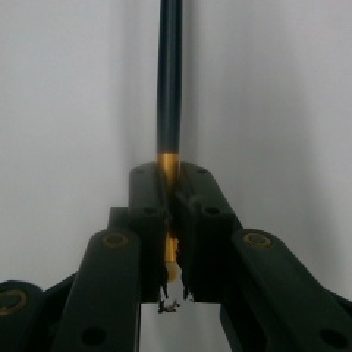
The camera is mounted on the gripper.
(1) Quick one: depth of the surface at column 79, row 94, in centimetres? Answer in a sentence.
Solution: From the viewpoint of this photo, the surface at column 79, row 94 is 12.9 centimetres away.
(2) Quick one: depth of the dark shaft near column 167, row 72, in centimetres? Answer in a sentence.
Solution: From the viewpoint of this photo, the dark shaft near column 167, row 72 is 9.1 centimetres away.
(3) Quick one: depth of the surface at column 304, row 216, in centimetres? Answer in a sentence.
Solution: From the viewpoint of this photo, the surface at column 304, row 216 is 14.7 centimetres away.
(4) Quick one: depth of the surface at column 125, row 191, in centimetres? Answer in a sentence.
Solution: From the viewpoint of this photo, the surface at column 125, row 191 is 13.4 centimetres away.
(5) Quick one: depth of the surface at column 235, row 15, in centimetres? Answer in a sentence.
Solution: From the viewpoint of this photo, the surface at column 235, row 15 is 13.9 centimetres away.
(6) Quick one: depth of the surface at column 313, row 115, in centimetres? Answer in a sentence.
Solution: From the viewpoint of this photo, the surface at column 313, row 115 is 14.6 centimetres away.
